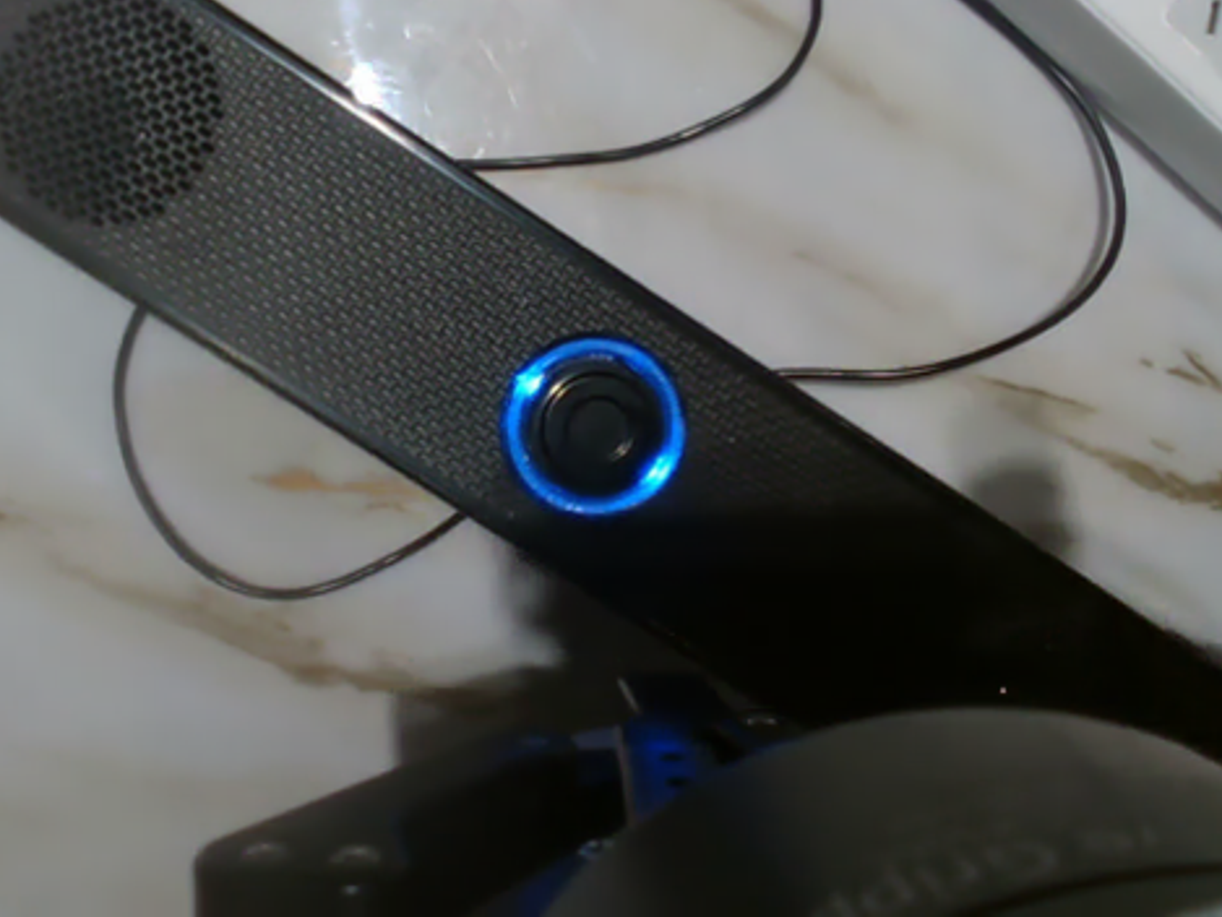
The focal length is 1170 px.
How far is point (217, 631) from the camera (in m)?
0.299
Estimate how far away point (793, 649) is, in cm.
24.4
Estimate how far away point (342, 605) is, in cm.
29.9
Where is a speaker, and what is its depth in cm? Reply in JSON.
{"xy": [100, 105], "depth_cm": 22.9}
